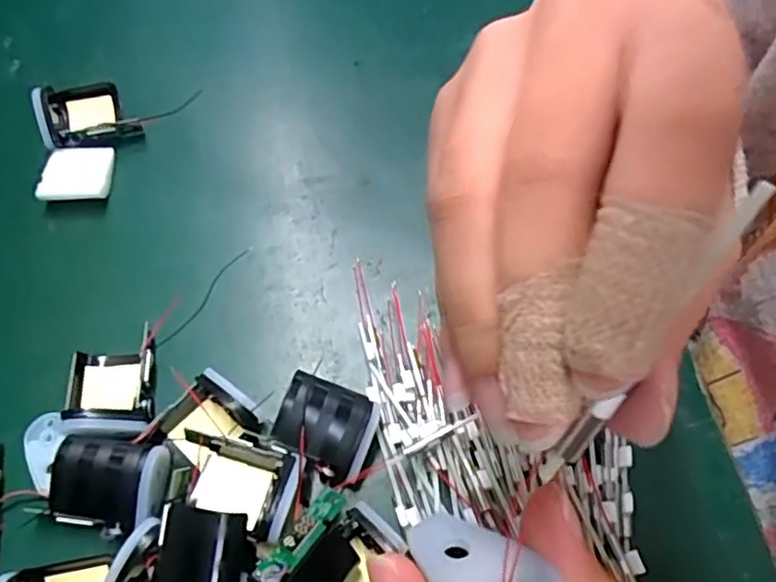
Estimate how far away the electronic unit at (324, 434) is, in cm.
27.5
